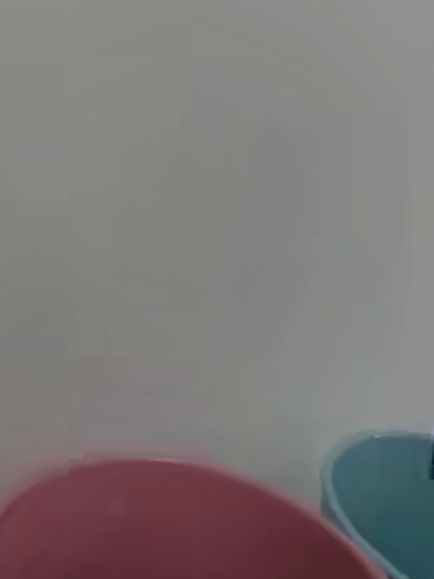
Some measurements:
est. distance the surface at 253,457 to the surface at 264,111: 7 inches
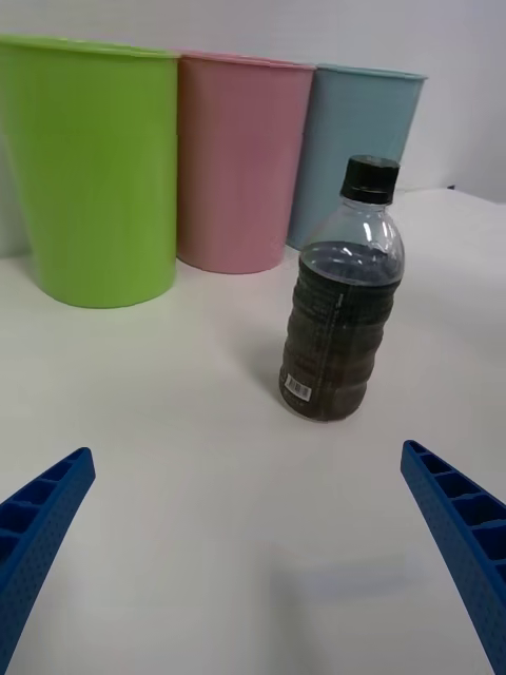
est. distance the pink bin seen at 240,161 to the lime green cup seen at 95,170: 6 inches
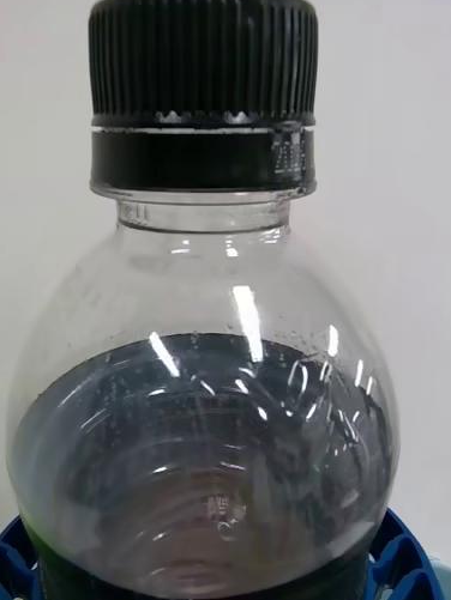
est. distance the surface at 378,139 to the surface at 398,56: 2 inches
